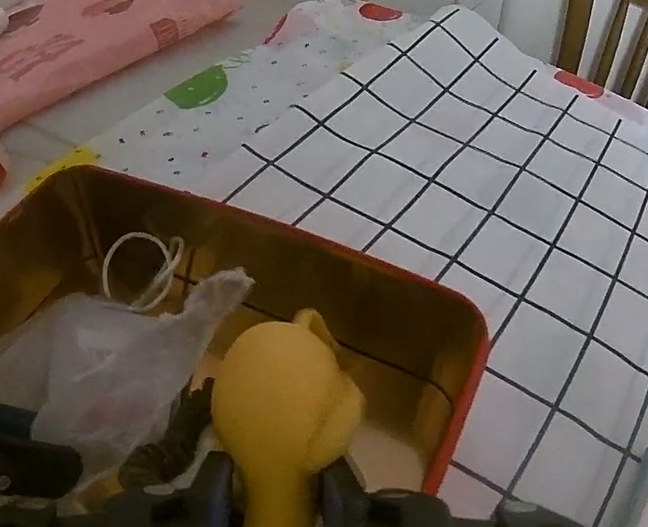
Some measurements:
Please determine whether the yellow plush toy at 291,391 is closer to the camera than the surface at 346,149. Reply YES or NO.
YES
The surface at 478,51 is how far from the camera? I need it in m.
approximately 0.414 metres
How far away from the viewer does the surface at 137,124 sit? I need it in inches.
approximately 14.1 inches
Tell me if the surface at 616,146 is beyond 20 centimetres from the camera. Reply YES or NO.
YES
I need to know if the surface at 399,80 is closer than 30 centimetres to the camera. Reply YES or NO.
NO
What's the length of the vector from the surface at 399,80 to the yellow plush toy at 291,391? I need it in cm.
approximately 29.7 centimetres
